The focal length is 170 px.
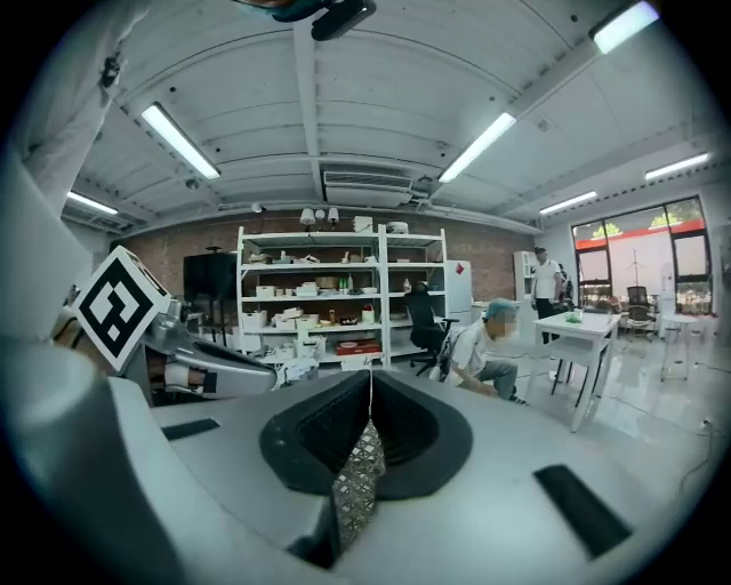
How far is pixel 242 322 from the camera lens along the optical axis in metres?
2.009

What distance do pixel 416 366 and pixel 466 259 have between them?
8.124 feet

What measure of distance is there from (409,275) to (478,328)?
201.9cm

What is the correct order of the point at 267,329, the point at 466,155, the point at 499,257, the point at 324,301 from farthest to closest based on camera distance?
the point at 499,257
the point at 324,301
the point at 267,329
the point at 466,155

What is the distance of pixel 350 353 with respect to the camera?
2.312 meters

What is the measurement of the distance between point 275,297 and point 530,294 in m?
5.433

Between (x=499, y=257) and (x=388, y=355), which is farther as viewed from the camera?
(x=499, y=257)

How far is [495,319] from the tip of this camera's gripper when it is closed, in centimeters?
131.4

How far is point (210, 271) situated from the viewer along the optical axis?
2.119m

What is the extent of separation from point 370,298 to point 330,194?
181.8 centimetres

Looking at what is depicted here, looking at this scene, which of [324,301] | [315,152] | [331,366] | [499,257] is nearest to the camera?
[315,152]

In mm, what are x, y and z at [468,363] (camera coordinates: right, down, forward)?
(764, 603, 1182)

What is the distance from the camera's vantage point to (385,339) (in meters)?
2.311

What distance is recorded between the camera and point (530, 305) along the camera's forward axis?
9.491 feet

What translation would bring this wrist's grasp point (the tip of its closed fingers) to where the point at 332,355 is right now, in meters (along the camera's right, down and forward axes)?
(-0.526, 0.903, 2.162)

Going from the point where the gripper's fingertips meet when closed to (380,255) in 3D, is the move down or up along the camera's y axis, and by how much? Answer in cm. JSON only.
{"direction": "up", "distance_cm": 49.2}

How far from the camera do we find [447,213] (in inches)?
121.45

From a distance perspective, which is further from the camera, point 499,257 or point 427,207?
point 499,257

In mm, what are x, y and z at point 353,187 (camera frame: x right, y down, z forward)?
(-269, -1495, 2384)

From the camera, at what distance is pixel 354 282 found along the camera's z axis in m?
2.951

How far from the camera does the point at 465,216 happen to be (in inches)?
123.83

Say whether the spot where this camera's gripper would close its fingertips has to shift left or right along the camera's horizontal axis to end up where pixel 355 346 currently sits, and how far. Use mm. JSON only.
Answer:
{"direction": "left", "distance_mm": 213}

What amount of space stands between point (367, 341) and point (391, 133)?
9.556 ft

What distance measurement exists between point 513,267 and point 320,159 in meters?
4.765

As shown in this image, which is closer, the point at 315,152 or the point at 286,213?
the point at 315,152

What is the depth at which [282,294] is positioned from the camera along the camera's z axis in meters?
2.328

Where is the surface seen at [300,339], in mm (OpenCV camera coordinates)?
(-917, 689, 2104)
